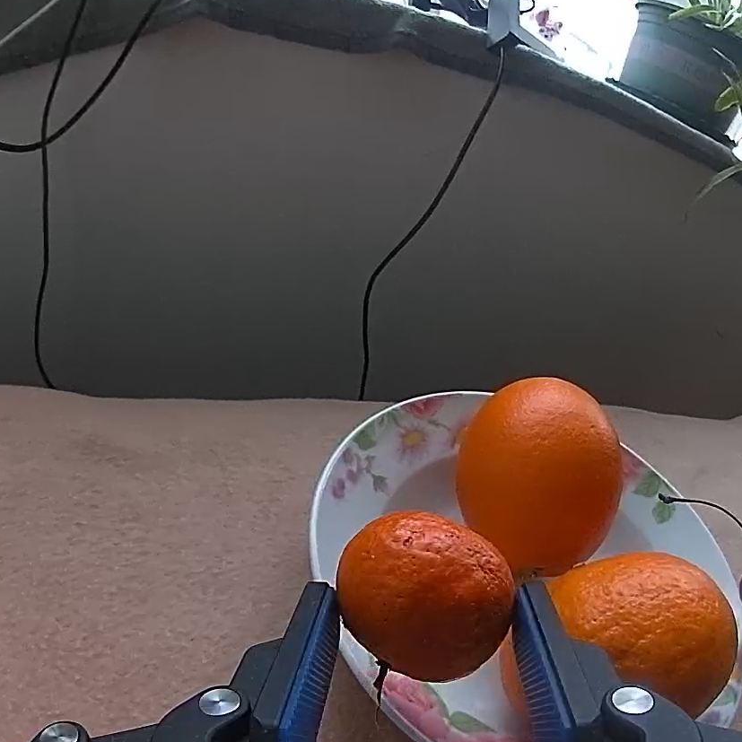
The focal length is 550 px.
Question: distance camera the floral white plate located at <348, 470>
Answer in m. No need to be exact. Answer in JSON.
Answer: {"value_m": 0.20}

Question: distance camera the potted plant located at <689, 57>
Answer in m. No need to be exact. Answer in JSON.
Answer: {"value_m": 0.37}

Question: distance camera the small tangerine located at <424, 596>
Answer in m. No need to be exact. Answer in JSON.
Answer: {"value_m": 0.10}

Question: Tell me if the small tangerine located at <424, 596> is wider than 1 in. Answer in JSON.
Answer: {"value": true}

